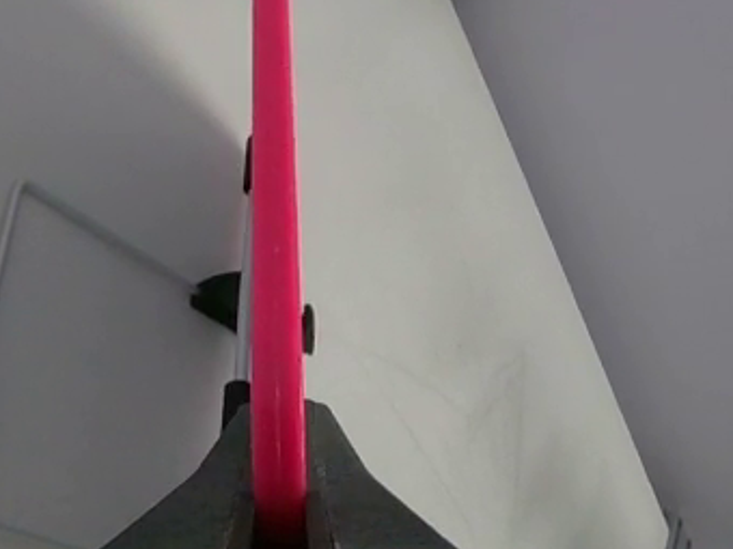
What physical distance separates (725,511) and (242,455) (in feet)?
3.614

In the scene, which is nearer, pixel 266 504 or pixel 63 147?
pixel 266 504

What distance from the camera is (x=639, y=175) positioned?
40.97 inches

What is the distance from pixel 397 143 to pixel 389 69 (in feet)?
0.289

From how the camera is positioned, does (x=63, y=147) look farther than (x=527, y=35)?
No

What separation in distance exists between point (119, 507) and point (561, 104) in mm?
848

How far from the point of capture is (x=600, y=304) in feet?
3.561

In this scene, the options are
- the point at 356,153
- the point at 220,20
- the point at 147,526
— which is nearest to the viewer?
the point at 147,526

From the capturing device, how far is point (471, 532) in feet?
1.940

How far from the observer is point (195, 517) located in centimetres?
9.1

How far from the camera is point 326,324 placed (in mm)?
532

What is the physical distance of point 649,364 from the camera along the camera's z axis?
1076 millimetres

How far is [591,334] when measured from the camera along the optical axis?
109.2 centimetres

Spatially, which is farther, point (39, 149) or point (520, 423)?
point (520, 423)

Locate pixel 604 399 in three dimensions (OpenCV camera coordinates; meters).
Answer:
(0.267, 0.142, 0.973)

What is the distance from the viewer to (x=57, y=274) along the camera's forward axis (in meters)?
0.361

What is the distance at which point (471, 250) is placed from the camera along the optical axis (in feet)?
2.577

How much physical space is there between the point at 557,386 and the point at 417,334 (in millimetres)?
274

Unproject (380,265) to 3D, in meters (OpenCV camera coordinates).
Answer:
(0.009, -0.006, 0.622)

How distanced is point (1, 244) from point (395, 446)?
0.296m

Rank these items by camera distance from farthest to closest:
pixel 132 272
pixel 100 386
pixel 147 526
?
1. pixel 132 272
2. pixel 100 386
3. pixel 147 526

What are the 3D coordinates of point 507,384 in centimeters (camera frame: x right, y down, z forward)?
(12.1, 9.7, 74.5)
